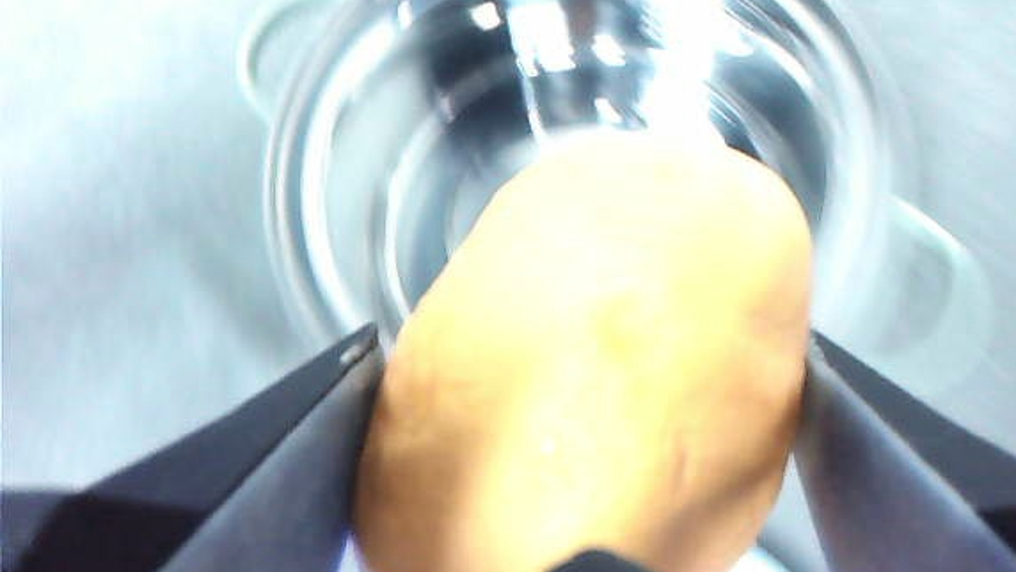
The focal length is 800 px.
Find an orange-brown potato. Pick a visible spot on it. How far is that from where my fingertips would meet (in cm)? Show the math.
Where the fingertips would meet: pixel (581, 344), depth ≈ 13.4 cm
Orange-brown potato: pixel (597, 368), depth ≈ 9.0 cm
Forward = object depth − fingertip depth = 9.0 − 13.4 = -4.4 cm
Right of the fingertips ≈ 0.2 cm
Down from the fingertips ≈ -0.6 cm
Distance = √(forward² + right² + down²) = √((-4.4)² + 0.2² + (-0.6)²) = 4.4 cm
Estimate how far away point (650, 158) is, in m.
0.116
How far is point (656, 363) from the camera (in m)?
0.092
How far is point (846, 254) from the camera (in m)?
0.299
